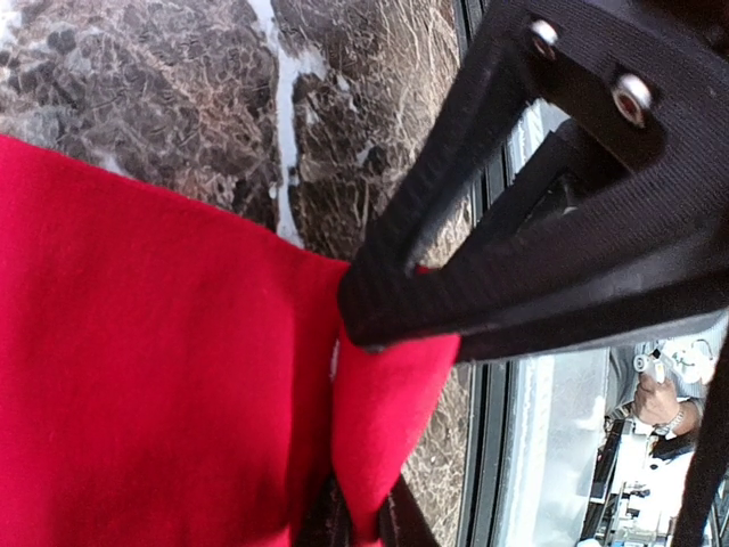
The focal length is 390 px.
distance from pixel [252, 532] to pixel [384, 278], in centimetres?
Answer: A string stretched from pixel [252, 532] to pixel [384, 278] would measure 6.2 centimetres.
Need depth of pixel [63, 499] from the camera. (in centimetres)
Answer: Along the camera's viewing axis, pixel [63, 499] is 4.4 centimetres out.
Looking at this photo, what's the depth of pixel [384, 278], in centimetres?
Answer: Pixel [384, 278] lies at roughly 7.2 centimetres from the camera.
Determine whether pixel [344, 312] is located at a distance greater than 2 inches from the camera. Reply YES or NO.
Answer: YES.
